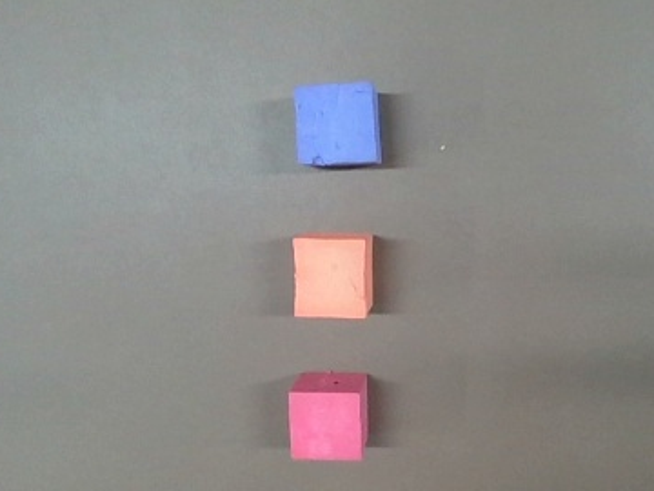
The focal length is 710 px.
The pinkish-red cube at (x=327, y=417) has a depth from the camera of 571 mm.
Along the camera's viewing axis, the orange block at (x=335, y=275) is 557 mm out.
Seen from the camera, the purple cube at (x=338, y=124) lies at a depth of 550 mm.
